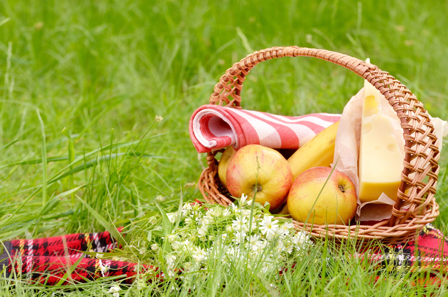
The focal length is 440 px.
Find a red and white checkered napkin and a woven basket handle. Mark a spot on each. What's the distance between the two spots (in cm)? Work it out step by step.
Red and white checkered napkin: at (252, 128), depth ≈ 55.1 cm
Woven basket handle: at (359, 67), depth ≈ 47.5 cm
Difference in the image plane ≈ 12.6 cm
Depth difference = 55.1 - 47.5 = 7.6 cm
Total distance = sqrt(difference in the image plane^2 + depth difference^2) = sqrt(12.6^2 + 7.6^2) = 14.7 cm
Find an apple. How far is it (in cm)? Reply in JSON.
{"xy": [328, 201], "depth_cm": 48.2}
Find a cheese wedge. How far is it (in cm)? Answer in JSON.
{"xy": [377, 151], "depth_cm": 50.7}
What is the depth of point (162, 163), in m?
0.73
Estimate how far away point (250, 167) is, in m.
0.51
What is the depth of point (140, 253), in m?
0.46
